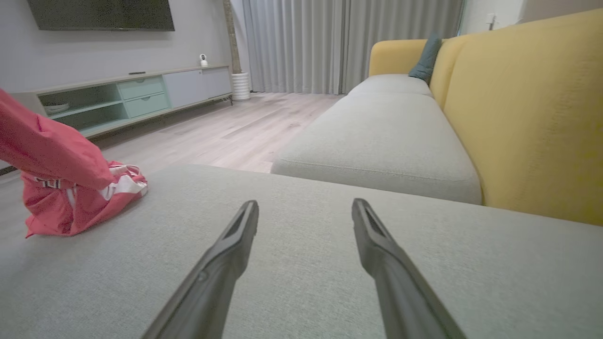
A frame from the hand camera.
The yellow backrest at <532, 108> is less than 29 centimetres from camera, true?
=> No.
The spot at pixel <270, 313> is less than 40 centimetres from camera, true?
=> Yes.
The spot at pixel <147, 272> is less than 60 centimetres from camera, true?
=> Yes.
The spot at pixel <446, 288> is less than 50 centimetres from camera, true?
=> Yes.
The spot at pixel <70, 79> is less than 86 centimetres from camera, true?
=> No.
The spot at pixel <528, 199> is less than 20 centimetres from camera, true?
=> No.
